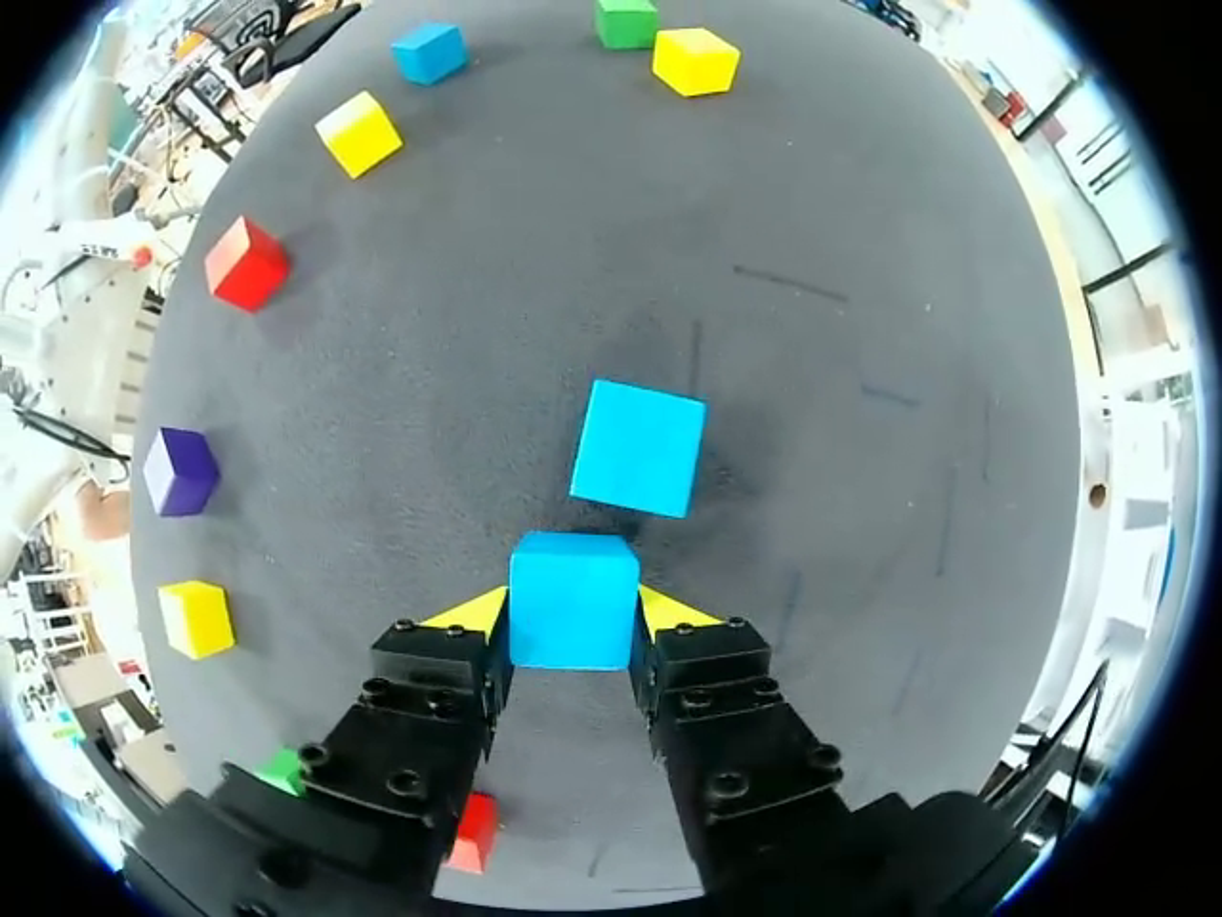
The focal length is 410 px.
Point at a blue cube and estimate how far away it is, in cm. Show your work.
Location: (638, 449)
Opposite edges: (580, 436), (696, 461)
Size in pixels = √((696 − 580)² + (461 − 436)²) = 119 px
Real size ≈ 2.9 cm
Distance from the camera = focal length × real size / size in pixels = 410 × 2.9 / 119 = 10.0 cm
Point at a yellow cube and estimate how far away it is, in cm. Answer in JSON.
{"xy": [358, 132], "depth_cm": 12.0}
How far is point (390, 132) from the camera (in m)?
0.132
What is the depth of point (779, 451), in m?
0.126
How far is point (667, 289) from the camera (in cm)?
13.2
